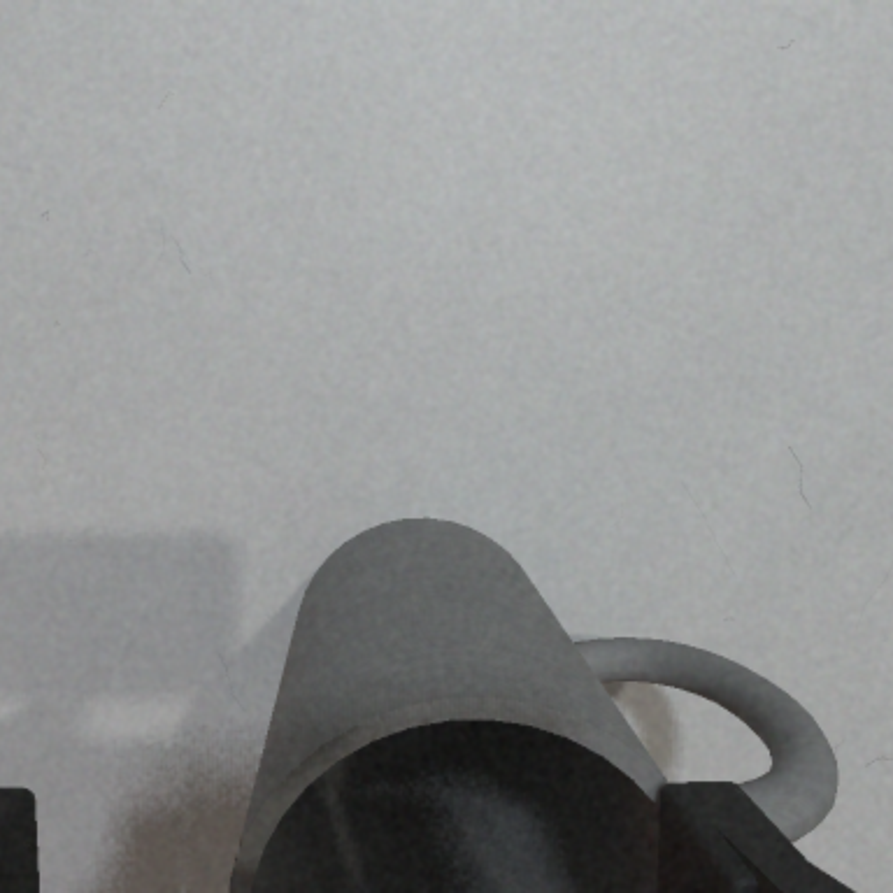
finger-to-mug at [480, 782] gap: 100 millimeters.
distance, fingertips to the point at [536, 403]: 130 millimeters.
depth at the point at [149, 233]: 204 millimeters.
